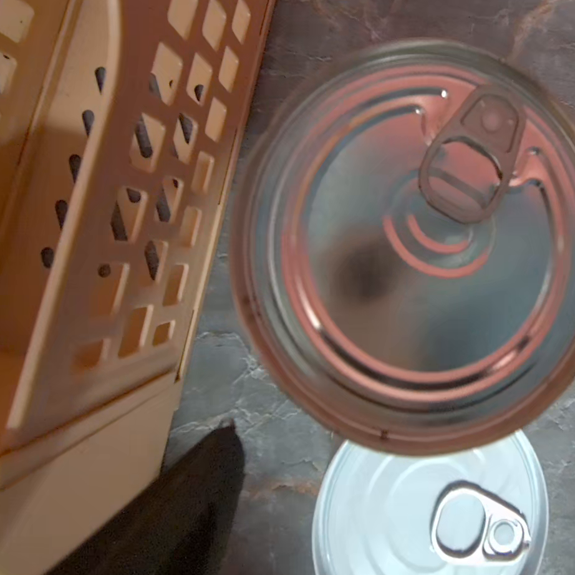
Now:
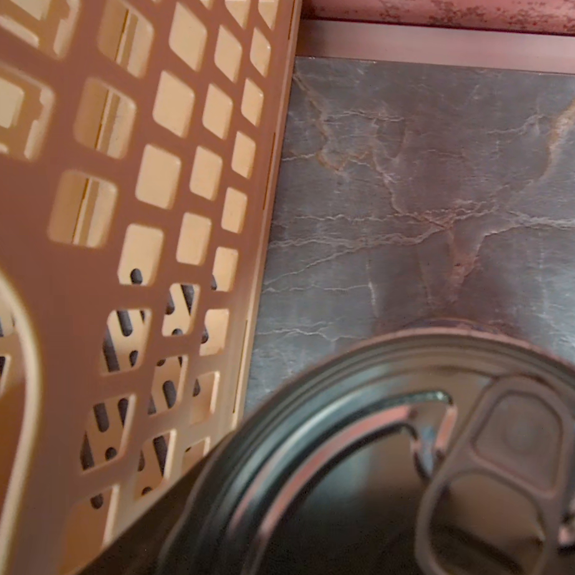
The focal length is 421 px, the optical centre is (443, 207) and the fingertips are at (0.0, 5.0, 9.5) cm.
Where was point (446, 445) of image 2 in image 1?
[443, 122]
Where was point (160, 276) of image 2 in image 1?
[191, 37]
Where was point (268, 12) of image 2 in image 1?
out of view
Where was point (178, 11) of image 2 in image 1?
out of view
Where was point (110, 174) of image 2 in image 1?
out of view
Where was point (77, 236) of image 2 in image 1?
out of view
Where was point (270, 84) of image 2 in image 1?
out of view
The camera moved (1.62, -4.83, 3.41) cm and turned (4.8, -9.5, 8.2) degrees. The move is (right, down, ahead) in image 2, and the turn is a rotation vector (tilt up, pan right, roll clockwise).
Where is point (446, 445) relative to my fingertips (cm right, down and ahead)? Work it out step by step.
Same point in image 1: (443, 122)
Lens distortion: small
Without the rotation = (443, 122) rotated by (-4.8, 9.5, -8.2) degrees = (503, 153)
Disparity in y = 153 - 445 = -292 px
Pixels from centre = 153 - 207 = -54 px
Depth = (focal length * move down - pixels from centre * move ahead) / disparity = (421 * (-4.83) - (-54) * 3.41) / (-292) = (-2033.43 - (-184.14)) / (-292) = -1849.29 / (-292) = 6.3 cm
Right of the camera ≈ 0.0 cm
Down from the camera ≈ 3.4 cm
From the fingertips = (right, down, depth) - fingertips = (0.0, 3.4, 6.3) - (0.0, 5.0, 9.5) = (0.0, -1.6, -3.2) cm
If I closed now, would that point be between the fingertips? no
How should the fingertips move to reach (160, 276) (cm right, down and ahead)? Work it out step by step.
Same point in image 1: (191, 37)
Lens distortion: small, but non-square pixels can throw off triangulation
Depth ≈ 12.0 cm
Right of the camera = (x - centre x) * depth / focal length = (160 - 443) * 12.0 / 421 = -8.1 cm
Down from the camera = (y - centre y) * depth / focal length = (276 - 207) * 12.0 / 421 = 2.0 cm
From the fingertips = (right, down, depth) - fingertips = (-8.1, 2.0, 12.0) - (0.0, 5.0, 9.5) = (-8.1, -3.0, 2.5) cm
If I closed now, would that point be between the fingertips? no
